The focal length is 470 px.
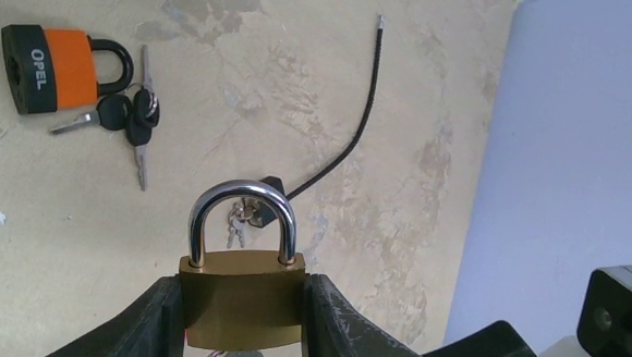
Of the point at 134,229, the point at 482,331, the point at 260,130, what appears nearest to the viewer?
the point at 482,331

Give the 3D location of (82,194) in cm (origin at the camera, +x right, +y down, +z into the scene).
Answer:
(-14.6, 1.0, 27.9)

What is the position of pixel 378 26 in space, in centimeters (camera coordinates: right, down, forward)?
(6.4, -15.7, 50.4)

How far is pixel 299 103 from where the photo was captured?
0.423m

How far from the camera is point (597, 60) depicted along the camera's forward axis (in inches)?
28.38

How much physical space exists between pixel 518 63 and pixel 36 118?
0.732 m

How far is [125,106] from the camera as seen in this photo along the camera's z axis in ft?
0.953

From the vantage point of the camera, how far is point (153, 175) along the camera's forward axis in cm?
31.6

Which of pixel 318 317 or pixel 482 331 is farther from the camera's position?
pixel 482 331

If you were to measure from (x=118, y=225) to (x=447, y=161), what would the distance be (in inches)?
18.69

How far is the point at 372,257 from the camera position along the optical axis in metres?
0.536

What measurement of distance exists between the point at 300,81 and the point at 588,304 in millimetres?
284

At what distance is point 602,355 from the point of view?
0.209 m

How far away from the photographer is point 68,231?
27.4 cm

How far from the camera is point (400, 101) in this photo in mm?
552

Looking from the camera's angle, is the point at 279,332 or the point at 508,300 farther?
the point at 508,300

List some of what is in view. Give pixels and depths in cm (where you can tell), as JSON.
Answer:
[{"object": "thin black cable tie", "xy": [362, 126]}, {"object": "brass padlock", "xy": [242, 300], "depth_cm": 13.3}]

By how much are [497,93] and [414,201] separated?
282 mm
